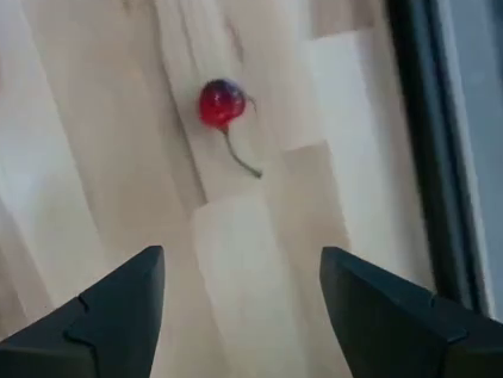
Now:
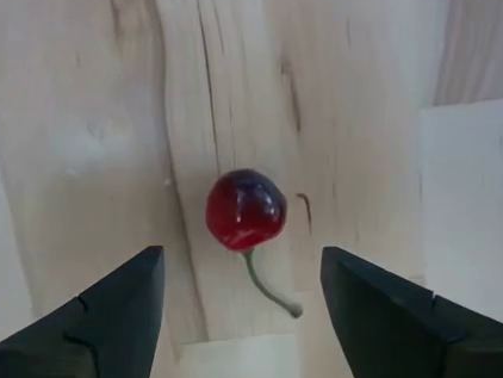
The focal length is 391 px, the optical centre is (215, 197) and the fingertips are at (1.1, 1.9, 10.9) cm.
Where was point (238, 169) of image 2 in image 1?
[213, 80]
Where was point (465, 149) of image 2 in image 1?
[333, 62]
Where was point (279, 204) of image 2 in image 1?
[241, 96]
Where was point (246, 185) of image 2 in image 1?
[220, 87]
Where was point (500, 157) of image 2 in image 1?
[352, 65]
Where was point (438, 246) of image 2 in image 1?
[329, 118]
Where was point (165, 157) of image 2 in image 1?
[164, 84]
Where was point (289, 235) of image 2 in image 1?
[245, 124]
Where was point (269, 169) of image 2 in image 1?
[231, 80]
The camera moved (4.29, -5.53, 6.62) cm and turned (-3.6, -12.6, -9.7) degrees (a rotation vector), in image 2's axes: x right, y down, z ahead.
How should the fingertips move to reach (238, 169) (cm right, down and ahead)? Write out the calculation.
Match in image 1: (213, 80)
Lens distortion: small
Without the rotation = (213, 80) rotated by (3.6, 12.6, 9.7) degrees = (324, 58)
Shift in y = 58 - 169 = -111 px
Pixels from centre = 58 - 197 = -139 px
Depth = (focal length · move down - pixels from centre · move ahead) / shift = (391 · (-5.53) - (-139) · 6.62) / (-111) = (-2162.23 - (-920.18)) / (-111) = -1242.05 / (-111) = 11.2 cm
Right of the camera = (x - centre x) · depth / focal length = (238 - 215) · 11.2 / 391 = 0.7 cm
Down from the camera = (y - centre y) · depth / focal length = (169 - 197) · 11.2 / 391 = -0.8 cm
From the fingertips = (right, down, depth) - fingertips = (0.7, -0.8, 11.2) - (1.1, 1.9, 10.9) = (-0.4, -2.7, 0.3) cm
If I closed now, would that point be between the fingertips? no
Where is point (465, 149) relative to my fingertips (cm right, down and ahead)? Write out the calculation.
Match in image 1: (333, 62)
Lens distortion: small
Without the rotation = (333, 62) rotated by (3.6, 12.6, 9.7) degrees = (467, 50)
Shift in y = 50 - 149 = -99 px
Pixels from centre = 50 - 197 = -147 px
Depth = (focal length · move down - pixels from centre · move ahead) / shift = (391 · (-5.53) - (-147) · 6.62) / (-99) = (-2162.23 - (-973.14)) / (-99) = -1189.09 / (-99) = 12.0 cm
Right of the camera = (x - centre x) · depth / focal length = (465 - 215) · 12.0 / 391 = 7.7 cm
Down from the camera = (y - centre y) · depth / focal length = (149 - 197) · 12.0 / 391 = -1.5 cm
From the fingertips = (right, down, depth) - fingertips = (7.7, -1.5, 12.0) - (1.1, 1.9, 10.9) = (6.6, -3.4, 1.1) cm
If I closed now, would that point be between the fingertips? no
